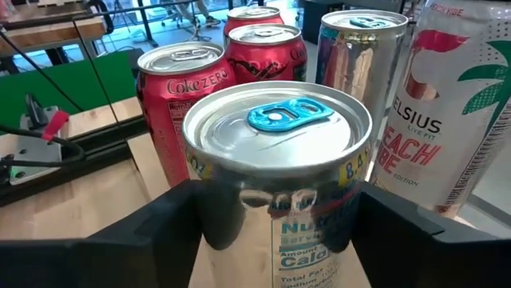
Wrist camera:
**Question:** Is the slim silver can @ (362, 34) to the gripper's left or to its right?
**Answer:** I'd say right.

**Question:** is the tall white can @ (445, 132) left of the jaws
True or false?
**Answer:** False

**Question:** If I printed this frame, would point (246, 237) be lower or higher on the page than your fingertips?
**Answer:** Point (246, 237) is lower in the frame.

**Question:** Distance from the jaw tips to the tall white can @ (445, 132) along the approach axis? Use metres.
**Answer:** Approximately 0.022 m.

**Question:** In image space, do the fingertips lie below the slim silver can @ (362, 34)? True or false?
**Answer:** True.

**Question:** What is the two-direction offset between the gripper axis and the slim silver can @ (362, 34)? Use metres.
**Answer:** The gripper should go 0.052 m to the right and 0.061 m up.

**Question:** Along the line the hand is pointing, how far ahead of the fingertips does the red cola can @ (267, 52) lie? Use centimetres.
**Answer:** Around 8.7 cm to go.

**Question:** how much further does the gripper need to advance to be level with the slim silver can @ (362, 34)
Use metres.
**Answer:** Close to 0.064 m.

